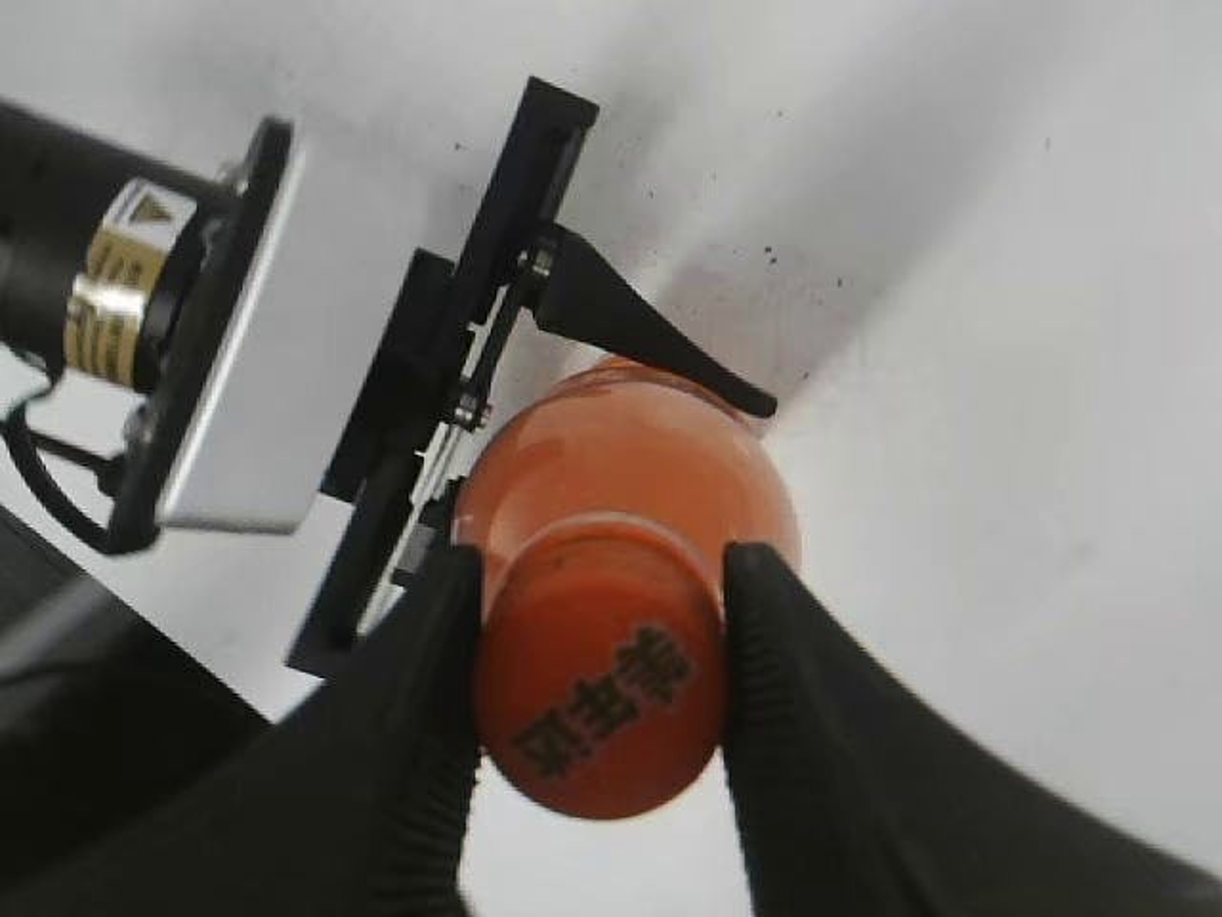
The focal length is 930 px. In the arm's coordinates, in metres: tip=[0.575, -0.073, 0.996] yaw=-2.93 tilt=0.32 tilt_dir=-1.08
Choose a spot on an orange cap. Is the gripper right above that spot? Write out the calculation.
Orange cap: pixel (602, 692)
Spot straight below the gripper: (606, 619)
Error right in the image ~ 0.002 m
Error up in the image ~ -0.002 m
Image right, in the arm's axes = (cos(yaw), sin(yaw)) = (cos(-2.93), sin(-2.93)) = (-0.978, -0.210)
Image up, in the arm's axes = (-sin(yaw), cos(yaw)) = (0.210, -0.978)
Move = error right * image right + error up * image up = 0.002 * (-0.978, -0.210) + (-0.002) * (0.210, -0.978) = (-0.002, 0.002) m
Target = tip + move = (0.575, -0.073) + (-0.002, 0.002) = (0.573, -0.071) m
Length of the move = sqrt((-0.002)**2 + 0.002**2) = 0.003 m
Lined up (within 0.02 m)? 0.003 < 0.02, so yes
